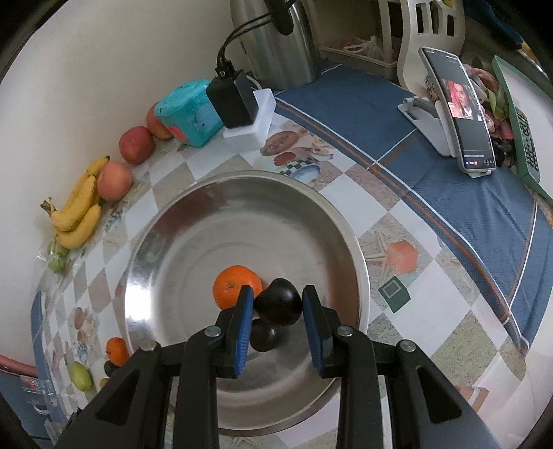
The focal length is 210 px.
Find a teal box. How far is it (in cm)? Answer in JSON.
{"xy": [187, 111], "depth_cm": 23.0}
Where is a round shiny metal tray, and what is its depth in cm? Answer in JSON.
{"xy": [263, 222], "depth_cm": 20.3}
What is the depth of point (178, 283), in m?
0.20
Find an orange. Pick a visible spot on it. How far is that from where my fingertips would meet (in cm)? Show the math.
Where the fingertips would meet: at (277, 296), depth ≈ 12.9 cm
Orange: at (227, 284), depth ≈ 15.3 cm
Forward = object depth - fingertip depth = 15.3 - 12.9 = 2.4 cm
Right of the fingertips ≈ -3.7 cm
Down from the fingertips ≈ -0.2 cm
Distance = √(forward² + right² + down²) = √(2.4² + (-3.7)² + (-0.2)²) = 4.4 cm
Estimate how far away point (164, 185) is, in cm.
27.5
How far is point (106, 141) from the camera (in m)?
0.31
